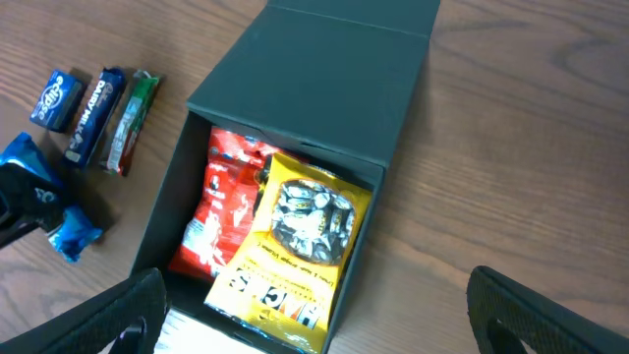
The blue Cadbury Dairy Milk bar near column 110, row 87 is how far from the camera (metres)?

0.403 m

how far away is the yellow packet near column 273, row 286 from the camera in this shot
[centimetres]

28.8 cm

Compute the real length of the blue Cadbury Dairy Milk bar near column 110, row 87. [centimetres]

13.8 cm

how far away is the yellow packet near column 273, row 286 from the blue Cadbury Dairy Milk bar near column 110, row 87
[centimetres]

32.9 cm

